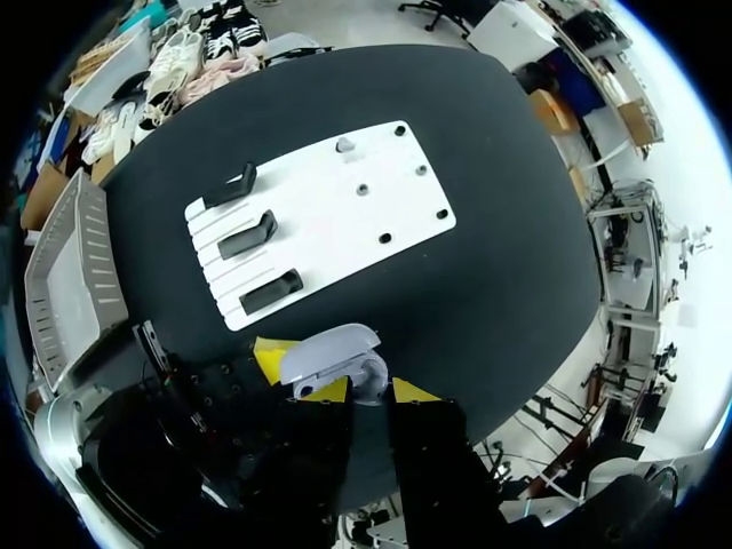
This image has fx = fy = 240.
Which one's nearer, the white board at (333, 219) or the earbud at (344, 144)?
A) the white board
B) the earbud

B

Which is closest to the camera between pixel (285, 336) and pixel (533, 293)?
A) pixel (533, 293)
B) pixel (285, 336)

B

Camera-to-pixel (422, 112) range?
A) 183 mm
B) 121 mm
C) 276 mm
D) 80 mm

C

